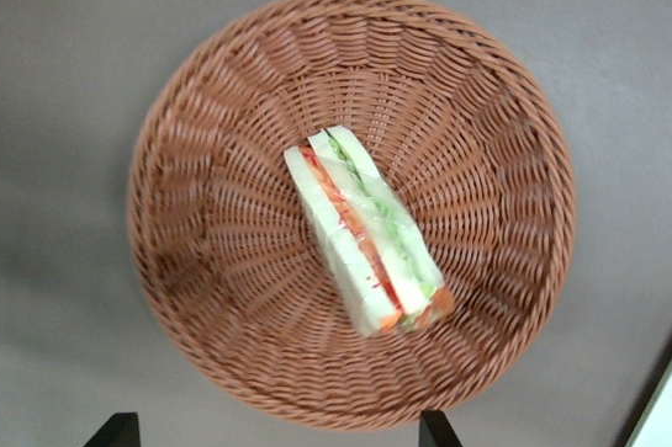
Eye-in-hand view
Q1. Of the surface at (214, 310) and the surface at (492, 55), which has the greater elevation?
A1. surface at (492, 55)

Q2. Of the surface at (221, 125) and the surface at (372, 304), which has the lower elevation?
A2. surface at (221, 125)

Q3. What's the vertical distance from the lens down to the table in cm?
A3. 35.8

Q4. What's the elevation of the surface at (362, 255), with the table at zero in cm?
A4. 10.2

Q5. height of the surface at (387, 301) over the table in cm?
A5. 11.9

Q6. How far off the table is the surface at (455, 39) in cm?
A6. 5.3

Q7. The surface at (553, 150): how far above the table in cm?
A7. 5.3

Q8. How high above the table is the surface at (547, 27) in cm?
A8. 0.0

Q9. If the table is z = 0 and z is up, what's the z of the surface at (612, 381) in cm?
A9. 0.0

